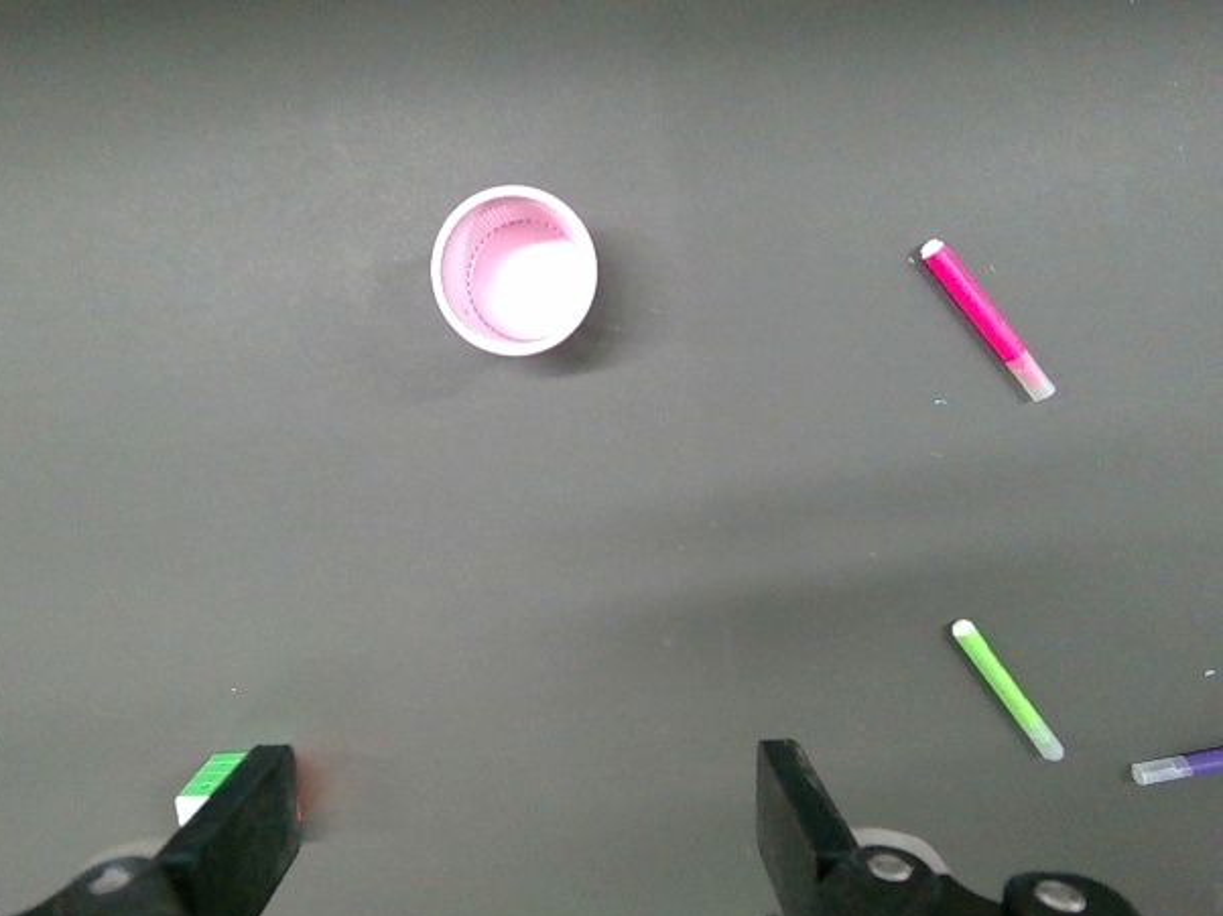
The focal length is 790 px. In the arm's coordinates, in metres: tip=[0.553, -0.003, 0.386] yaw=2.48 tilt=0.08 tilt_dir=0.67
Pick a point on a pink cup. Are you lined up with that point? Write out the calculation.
Pink cup: at (512, 252)
Spot straight below the gripper: (575, 490)
Offset right in the picture ~ -0.038 m
Offset up in the picture ~ 0.161 m
Picture right, in the arm's axes = (cos(yaw), sin(yaw)) = (cos(2.48), sin(2.48)) = (-0.789, 0.614)
Picture up, in the arm's axes = (-sin(yaw), cos(yaw)) = (-0.614, -0.789)
Move = offset right * picture right + offset up * picture up = -0.038 * (-0.789, 0.614) + 0.161 * (-0.614, -0.789) = (-0.069, -0.150) m
Target = tip + move = (0.553, -0.003) + (-0.069, -0.150) = (0.484, -0.153) m
Distance to move = sqrt((-0.069)**2 + (-0.150)**2) = 0.165 m
Lined up (within 0.02 m)? 0.165 >= 0.02, so no
